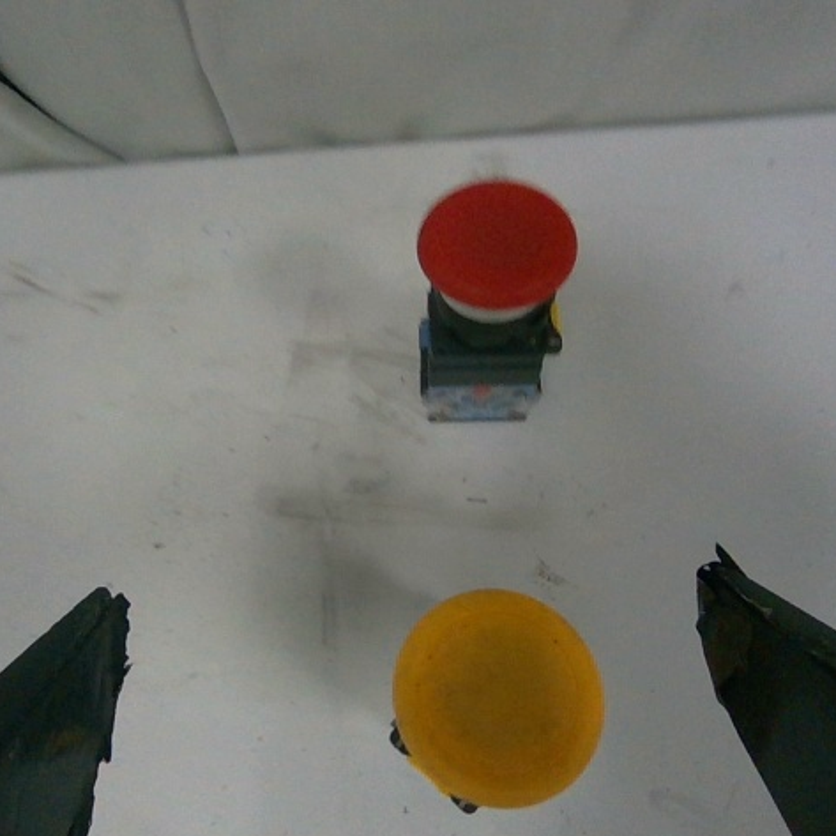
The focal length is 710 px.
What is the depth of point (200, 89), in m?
0.254
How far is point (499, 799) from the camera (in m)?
0.121
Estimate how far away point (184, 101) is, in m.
0.260
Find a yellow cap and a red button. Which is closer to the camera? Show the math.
Yellow cap: at (499, 699), depth ≈ 12.7 cm
Red button: at (494, 292), depth ≈ 16.4 cm
Depths: 12.7 < 16.4
Closer to the camera: yellow cap
